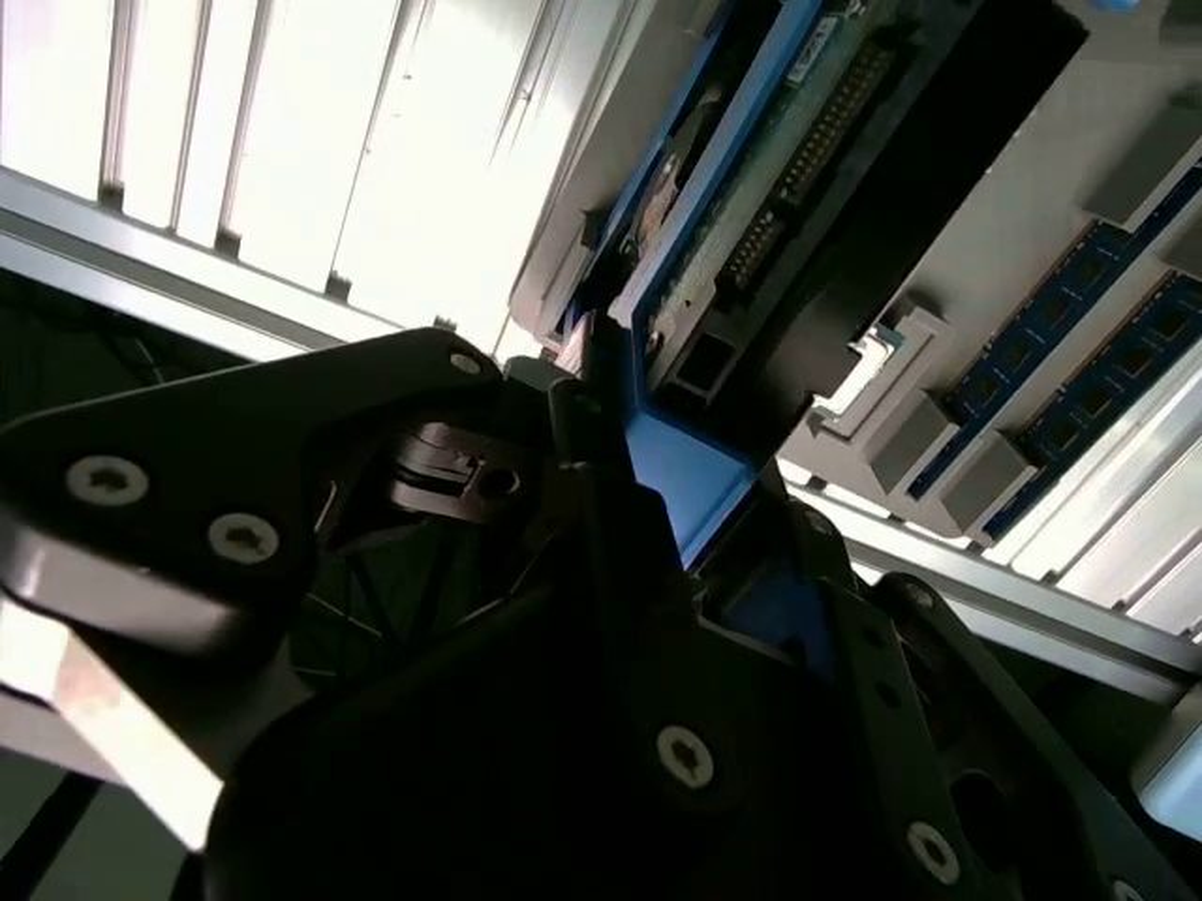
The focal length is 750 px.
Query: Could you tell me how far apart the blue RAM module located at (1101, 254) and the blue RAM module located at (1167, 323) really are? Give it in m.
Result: 0.035 metres
